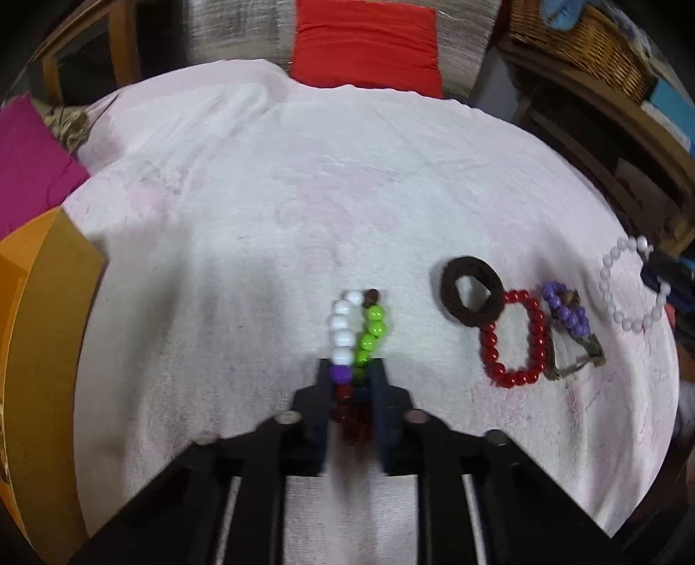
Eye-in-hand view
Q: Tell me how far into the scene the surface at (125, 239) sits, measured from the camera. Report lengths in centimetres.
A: 16 centimetres
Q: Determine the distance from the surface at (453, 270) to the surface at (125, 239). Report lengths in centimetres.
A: 25 centimetres
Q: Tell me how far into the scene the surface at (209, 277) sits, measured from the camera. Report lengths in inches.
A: 6 inches
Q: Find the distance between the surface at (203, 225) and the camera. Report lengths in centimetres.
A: 17 centimetres
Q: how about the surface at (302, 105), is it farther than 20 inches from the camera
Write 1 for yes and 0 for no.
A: 0
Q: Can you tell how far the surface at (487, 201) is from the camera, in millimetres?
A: 209 millimetres
